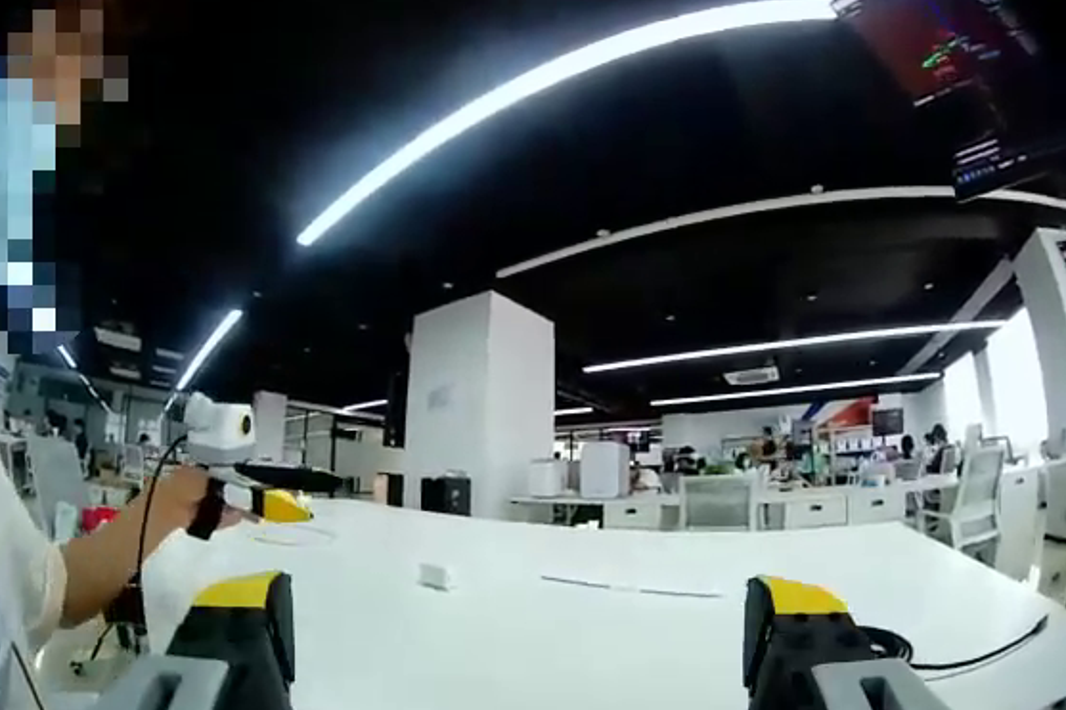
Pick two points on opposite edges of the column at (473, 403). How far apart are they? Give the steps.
Physical span ≈ 145.1 cm
Edges: (408, 401), (554, 407)
Span in the image = sqrt((554 - 408)^2 + (407 - 401)^2) = 146 px
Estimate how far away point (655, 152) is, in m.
2.06
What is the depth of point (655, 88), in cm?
158.7
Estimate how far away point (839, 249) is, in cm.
250.4
